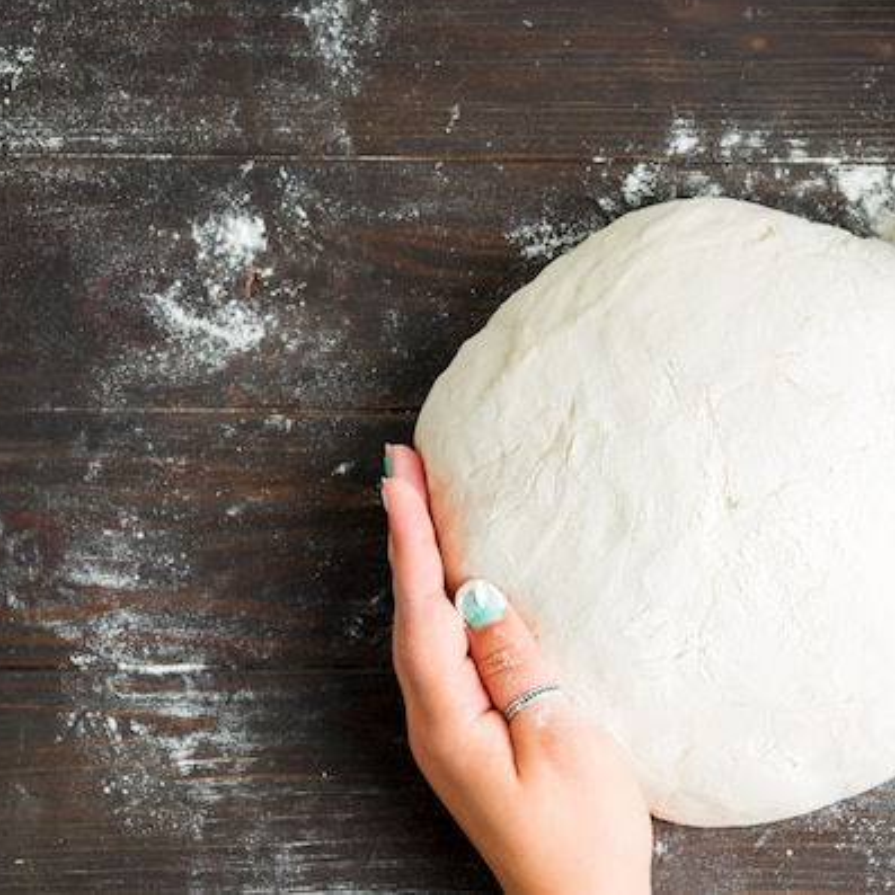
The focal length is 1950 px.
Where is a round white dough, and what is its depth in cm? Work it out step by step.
Location: (727, 501)
Opposite edges: (596, 235), (871, 785)
Size in the image = √((871 − 596)² + (785 − 235)²) = 615 px
True size ≈ 20.5 cm
Depth = focal length × true size ÷ size in the image = 1950 × 20.5 ÷ 615 = 65.0 cm
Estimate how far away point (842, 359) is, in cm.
65.0
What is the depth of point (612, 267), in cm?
67.0
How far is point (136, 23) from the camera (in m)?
0.742
